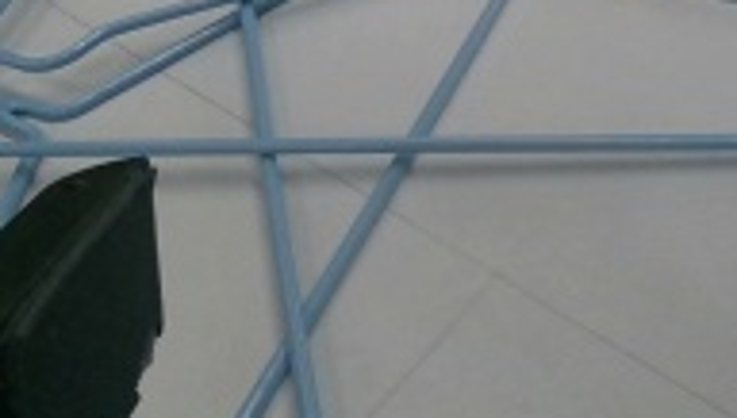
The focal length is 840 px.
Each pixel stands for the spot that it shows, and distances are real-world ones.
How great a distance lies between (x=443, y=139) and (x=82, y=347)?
6.33 inches

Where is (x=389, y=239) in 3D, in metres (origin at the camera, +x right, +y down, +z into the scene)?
(0.005, 0.008, 0.211)

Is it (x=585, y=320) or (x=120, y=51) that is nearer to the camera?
(x=585, y=320)

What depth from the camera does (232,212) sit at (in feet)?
0.725

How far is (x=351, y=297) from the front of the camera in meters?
0.201

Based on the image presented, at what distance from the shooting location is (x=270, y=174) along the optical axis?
0.227 meters

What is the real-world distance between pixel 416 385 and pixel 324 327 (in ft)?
0.086

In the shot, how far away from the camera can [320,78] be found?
25.2 cm

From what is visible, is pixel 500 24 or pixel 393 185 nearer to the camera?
pixel 393 185

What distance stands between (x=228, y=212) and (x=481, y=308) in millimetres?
71

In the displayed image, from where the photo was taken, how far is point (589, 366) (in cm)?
18.5

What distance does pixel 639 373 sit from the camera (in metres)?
0.183

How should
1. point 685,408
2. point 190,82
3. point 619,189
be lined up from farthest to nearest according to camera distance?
point 190,82
point 619,189
point 685,408

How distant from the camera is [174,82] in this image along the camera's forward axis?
0.255m

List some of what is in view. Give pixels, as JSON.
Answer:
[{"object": "hangers", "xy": [339, 93]}]

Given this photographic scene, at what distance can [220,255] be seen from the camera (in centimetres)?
21.2

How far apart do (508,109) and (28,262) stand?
180mm

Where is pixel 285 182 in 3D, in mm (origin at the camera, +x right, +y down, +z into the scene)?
(-22, -7, 226)
